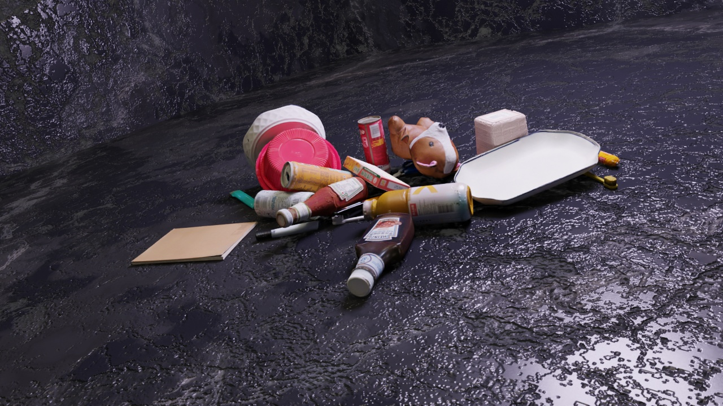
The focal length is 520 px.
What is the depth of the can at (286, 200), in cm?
106.5
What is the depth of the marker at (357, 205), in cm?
101.0
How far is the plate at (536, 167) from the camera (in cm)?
95.4
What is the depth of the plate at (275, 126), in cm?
126.7
